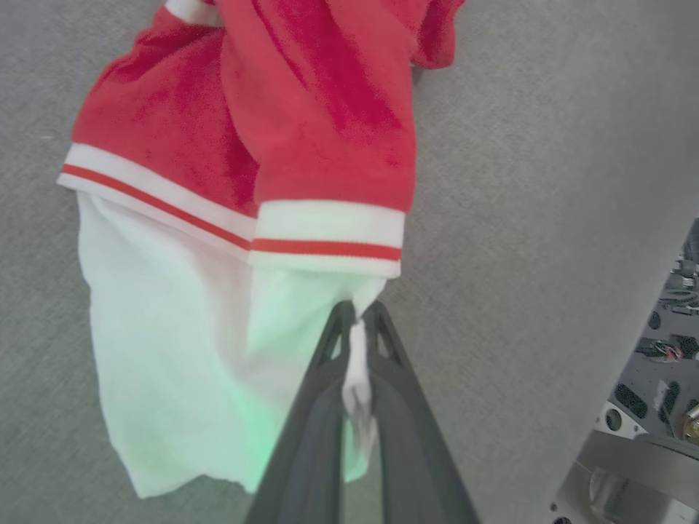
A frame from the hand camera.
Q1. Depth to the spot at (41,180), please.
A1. 15.9 cm

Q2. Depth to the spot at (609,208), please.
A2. 21.6 cm

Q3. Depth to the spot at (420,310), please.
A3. 17.8 cm

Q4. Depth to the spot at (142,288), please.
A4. 12.4 cm

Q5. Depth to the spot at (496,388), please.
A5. 18.3 cm

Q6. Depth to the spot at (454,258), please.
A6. 18.6 cm

